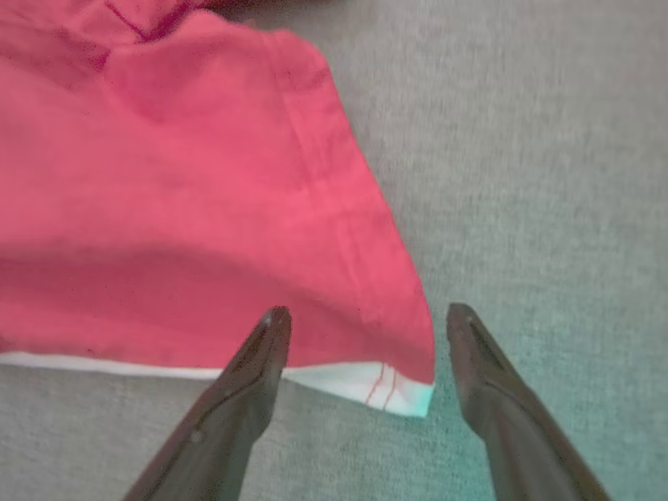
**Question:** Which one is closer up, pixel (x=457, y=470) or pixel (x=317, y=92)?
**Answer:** Pixel (x=457, y=470)

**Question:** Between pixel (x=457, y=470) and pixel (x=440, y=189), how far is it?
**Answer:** 9.0 cm

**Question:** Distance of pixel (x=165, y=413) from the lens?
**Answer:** 13.5 cm

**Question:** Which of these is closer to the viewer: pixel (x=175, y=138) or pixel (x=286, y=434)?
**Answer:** Pixel (x=286, y=434)

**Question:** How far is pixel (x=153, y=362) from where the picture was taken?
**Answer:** 13.3 cm

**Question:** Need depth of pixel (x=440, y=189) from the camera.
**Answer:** 13.6 cm

